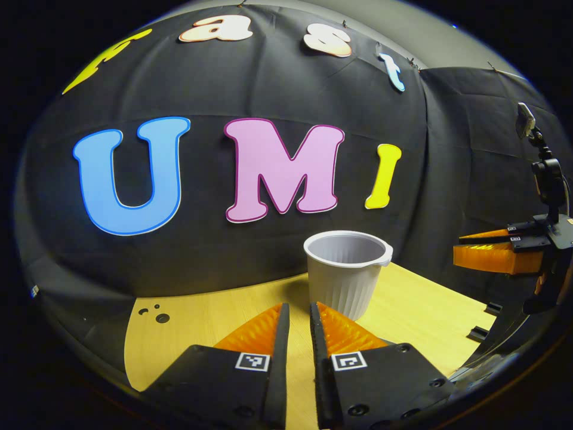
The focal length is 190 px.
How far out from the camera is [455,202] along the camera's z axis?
685 mm

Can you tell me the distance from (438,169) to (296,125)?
0.780m

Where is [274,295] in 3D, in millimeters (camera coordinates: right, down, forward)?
(-40, 286, 547)

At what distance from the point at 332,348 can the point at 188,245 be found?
477mm

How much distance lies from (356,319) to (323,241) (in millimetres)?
267

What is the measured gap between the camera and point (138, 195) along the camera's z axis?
34.3 cm

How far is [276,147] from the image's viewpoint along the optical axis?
44.5cm

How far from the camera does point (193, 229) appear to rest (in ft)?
1.466

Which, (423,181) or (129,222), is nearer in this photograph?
(129,222)

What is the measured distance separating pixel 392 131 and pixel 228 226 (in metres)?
0.701

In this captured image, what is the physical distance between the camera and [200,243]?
1.532 ft

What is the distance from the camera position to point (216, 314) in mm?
454

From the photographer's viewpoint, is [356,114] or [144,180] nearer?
[144,180]

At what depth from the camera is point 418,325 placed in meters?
0.345

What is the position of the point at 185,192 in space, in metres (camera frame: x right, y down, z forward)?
(-0.239, -0.061, 0.407)

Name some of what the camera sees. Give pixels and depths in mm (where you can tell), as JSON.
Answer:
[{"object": "white ribbed garbage bin", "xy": [346, 272], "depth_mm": 356}, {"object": "small mount", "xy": [545, 173]}, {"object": "wooden table", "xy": [199, 323], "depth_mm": 410}]

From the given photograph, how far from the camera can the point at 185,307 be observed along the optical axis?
46.4cm

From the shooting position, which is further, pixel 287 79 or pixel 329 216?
pixel 329 216
